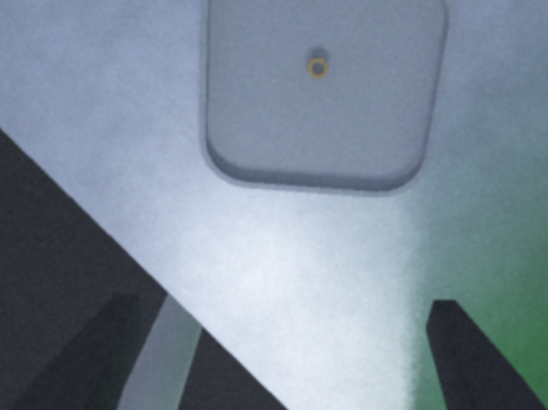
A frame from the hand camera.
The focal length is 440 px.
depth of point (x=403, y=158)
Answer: About 38.6 centimeters from the camera.
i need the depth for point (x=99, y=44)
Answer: It's about 36.3 centimeters away.
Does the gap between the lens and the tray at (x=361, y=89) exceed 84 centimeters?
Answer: No.
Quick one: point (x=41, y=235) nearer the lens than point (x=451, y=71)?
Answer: No.
